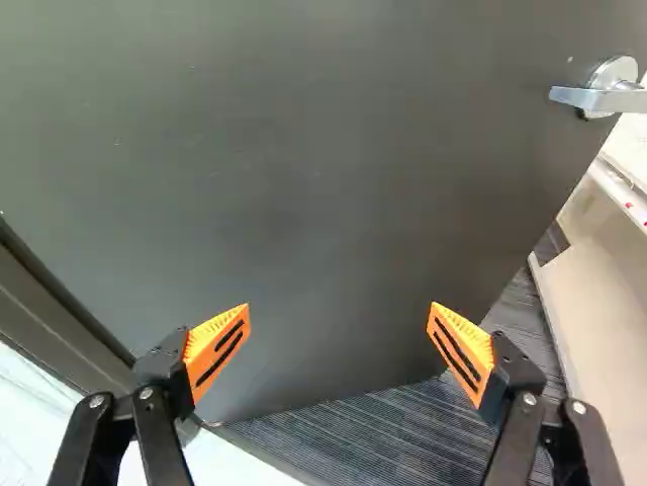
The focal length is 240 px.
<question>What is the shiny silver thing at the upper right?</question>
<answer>A door handle.</answer>
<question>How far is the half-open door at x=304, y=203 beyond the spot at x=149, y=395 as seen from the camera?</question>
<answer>about 0.261 m</answer>
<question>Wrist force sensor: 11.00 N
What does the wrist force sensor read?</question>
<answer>11.00 N</answer>
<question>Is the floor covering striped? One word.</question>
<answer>Yes</answer>
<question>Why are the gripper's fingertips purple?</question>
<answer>They're orange, not purple.</answer>
